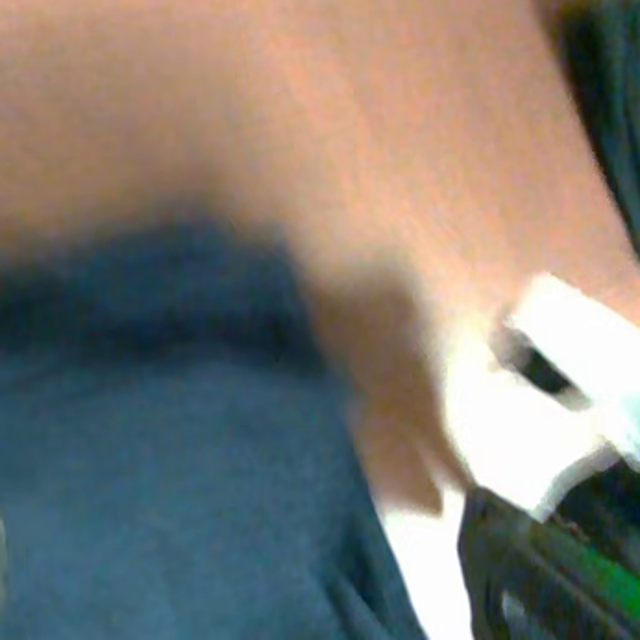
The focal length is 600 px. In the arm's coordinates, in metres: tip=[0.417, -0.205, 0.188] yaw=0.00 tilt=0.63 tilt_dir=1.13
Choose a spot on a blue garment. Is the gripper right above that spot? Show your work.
Blue garment: pixel (110, 389)
Going straight down, the gripper lands at: (109, 421)
Offset right in the picture ~ 0.000 m
Offset up in the picture ~ 0.015 m
Picture right, in the arm's axes = (cos(yaw), sin(yaw)) = (cos(0.00), sin(0.00)) = (1.000, 0.000)
Picture up, in the arm's axes = (-sin(yaw), cos(yaw)) = (0.000, 1.000)
Move = offset right * picture right + offset up * picture up = 0.000 * (1.000, 0.000) + 0.015 * (0.000, 1.000) = (0.000, 0.015) m
New position = tip + move = (0.417, -0.205) + (0.000, 0.015) = (0.417, -0.190) m
Length of the move = sqrt(0.000**2 + 0.015**2) = 0.015 m
Lined up (within 0.02 m)? 0.015 < 0.02, so yes
